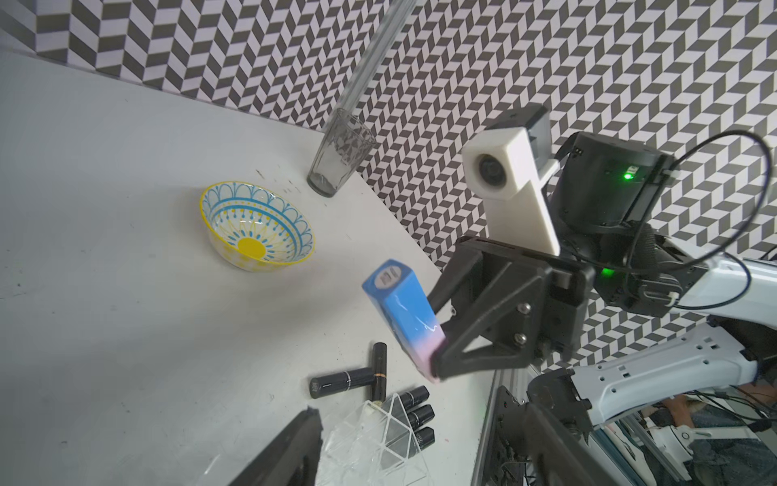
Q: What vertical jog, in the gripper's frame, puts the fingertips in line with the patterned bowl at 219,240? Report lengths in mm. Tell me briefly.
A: Move 20mm down.
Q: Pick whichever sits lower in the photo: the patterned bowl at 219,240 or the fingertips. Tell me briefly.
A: The fingertips are lower in the photo.
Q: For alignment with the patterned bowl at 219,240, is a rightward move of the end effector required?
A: Nope.
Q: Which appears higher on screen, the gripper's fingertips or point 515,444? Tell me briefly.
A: In the photo, the gripper's fingertips appear higher than point 515,444.
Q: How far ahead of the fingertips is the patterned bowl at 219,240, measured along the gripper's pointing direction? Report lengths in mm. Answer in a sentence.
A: To be level with the patterned bowl at 219,240, the gripper must still advance 196mm.
